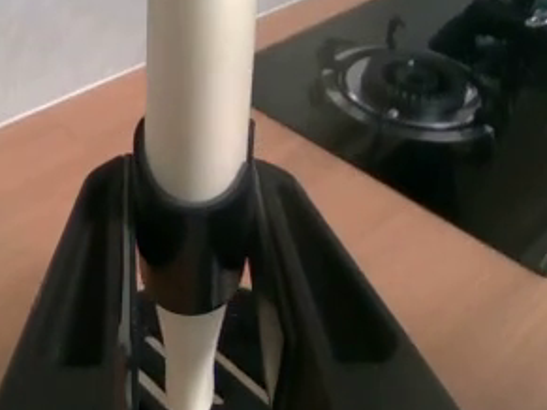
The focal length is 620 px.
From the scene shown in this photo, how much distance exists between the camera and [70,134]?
2.125ft

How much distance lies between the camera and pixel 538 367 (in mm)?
500

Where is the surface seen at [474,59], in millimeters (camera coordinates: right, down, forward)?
(226, -169, 774)

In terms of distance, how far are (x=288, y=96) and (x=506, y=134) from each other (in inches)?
8.83

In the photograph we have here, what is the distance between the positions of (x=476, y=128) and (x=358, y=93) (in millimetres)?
125

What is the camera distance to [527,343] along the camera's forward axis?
514mm

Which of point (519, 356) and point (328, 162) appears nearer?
point (519, 356)

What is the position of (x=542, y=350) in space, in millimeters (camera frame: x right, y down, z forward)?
(198, 110, 512)

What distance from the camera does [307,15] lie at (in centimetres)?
85.5

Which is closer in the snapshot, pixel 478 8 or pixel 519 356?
pixel 519 356

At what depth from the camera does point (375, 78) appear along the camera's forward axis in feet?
2.377

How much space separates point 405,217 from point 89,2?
1.340ft

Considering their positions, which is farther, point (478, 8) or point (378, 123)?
point (478, 8)

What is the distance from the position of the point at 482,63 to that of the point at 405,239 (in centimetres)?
30.0

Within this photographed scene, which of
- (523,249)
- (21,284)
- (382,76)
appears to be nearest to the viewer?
(21,284)

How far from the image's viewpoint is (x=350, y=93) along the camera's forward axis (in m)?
0.713

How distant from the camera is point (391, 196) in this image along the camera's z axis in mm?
606

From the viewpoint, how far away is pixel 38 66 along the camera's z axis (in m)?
0.655

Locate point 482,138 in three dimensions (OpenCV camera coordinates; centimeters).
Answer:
(20.5, -6.8, 67.9)

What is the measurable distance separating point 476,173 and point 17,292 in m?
0.443

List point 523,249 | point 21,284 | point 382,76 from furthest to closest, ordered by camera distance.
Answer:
point 382,76
point 523,249
point 21,284

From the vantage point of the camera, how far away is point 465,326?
514mm

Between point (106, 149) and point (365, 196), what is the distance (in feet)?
0.872
